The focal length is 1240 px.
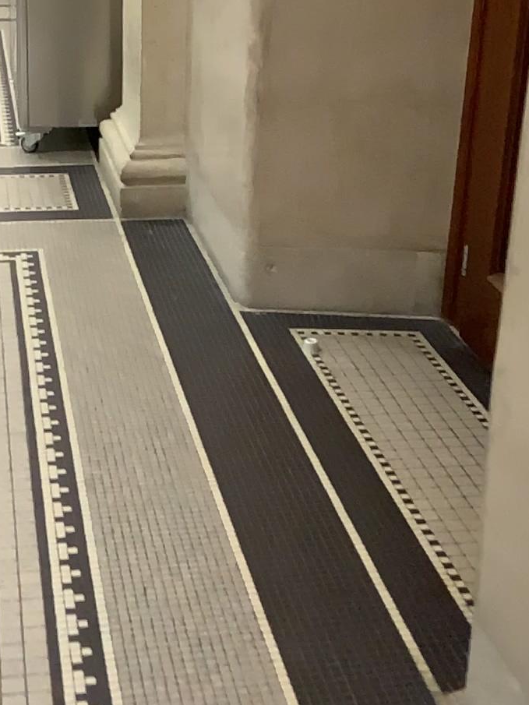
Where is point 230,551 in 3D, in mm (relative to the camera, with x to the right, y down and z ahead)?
(-73, 414, 2652)

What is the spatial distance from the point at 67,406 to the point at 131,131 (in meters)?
1.78

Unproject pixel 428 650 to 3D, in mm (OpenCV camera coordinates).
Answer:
(300, 546, 2390)

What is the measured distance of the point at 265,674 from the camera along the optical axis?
2309mm

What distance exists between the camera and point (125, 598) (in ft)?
8.14

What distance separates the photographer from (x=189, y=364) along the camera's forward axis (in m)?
3.44

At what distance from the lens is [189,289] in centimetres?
393

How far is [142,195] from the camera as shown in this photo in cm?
464

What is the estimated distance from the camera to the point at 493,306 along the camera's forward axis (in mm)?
3551

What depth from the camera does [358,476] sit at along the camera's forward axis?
2.97 metres

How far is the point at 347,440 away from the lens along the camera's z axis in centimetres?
313

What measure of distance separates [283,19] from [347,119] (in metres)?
0.35

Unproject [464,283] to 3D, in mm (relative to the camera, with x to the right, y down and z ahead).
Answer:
(572, -202, 3628)

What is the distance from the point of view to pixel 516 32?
311cm
